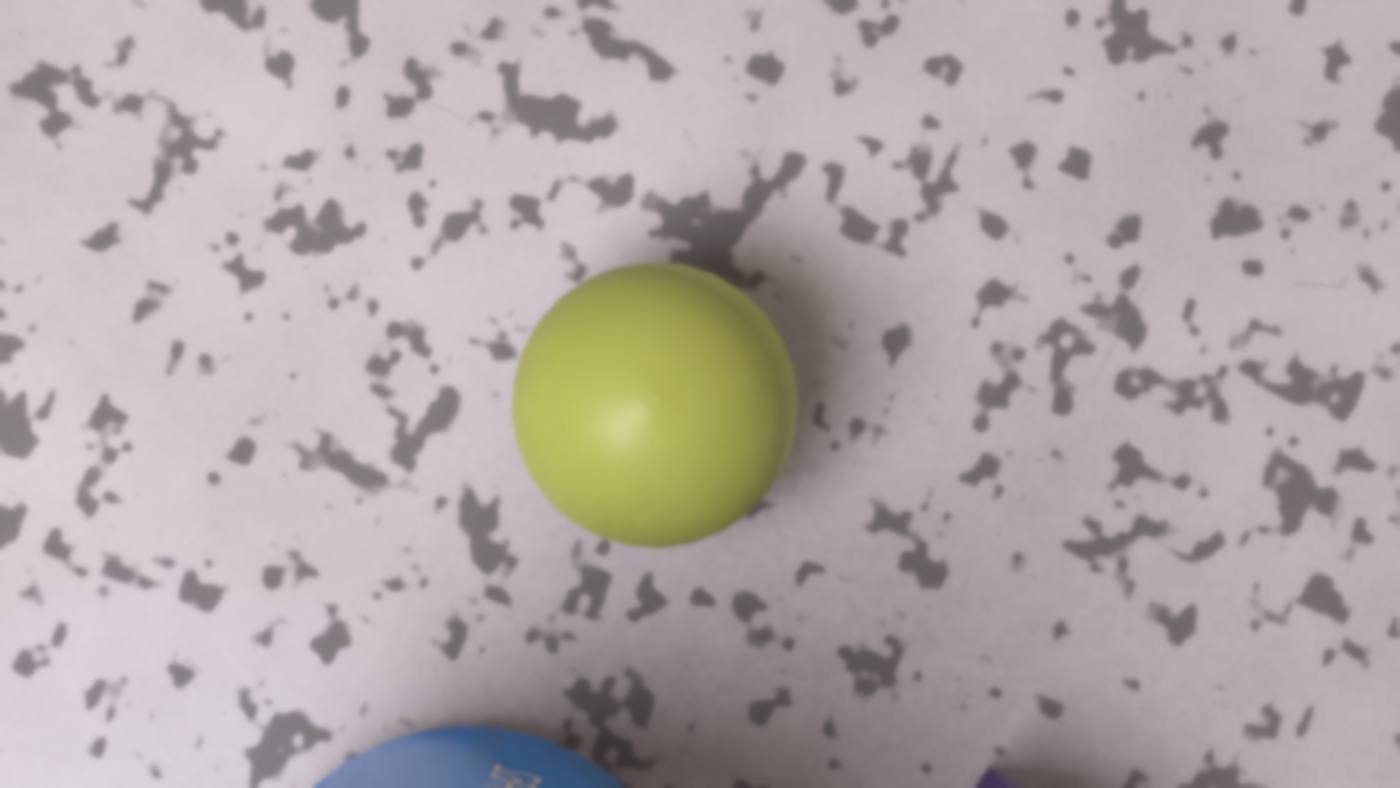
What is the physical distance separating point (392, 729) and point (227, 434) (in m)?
0.053

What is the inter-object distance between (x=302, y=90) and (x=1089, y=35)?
12.5cm

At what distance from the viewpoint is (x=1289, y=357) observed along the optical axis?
32.1 cm

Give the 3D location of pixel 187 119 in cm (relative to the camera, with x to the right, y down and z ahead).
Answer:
(-8.1, -4.3, 32.2)

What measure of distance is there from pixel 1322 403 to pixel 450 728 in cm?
14.5

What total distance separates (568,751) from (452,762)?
3.6 cm

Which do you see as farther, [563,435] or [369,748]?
[369,748]

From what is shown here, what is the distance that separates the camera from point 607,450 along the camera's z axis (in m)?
0.280

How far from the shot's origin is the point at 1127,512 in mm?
320

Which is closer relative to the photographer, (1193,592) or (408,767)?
(408,767)

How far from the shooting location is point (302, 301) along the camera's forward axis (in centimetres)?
32.1

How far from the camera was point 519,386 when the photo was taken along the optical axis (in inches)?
11.48

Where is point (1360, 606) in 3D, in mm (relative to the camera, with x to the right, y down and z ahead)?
(104, 33, 320)

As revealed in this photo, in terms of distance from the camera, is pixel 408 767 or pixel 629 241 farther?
pixel 629 241

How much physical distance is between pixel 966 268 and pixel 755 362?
5.2 centimetres

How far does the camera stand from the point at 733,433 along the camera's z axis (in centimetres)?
28.2

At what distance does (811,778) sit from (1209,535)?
0.073m

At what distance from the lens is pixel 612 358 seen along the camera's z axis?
28.0 cm

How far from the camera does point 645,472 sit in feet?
0.921

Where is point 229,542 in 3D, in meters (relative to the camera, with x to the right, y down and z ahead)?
(-0.074, 0.023, 0.320)

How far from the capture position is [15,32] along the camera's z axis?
32.2 cm
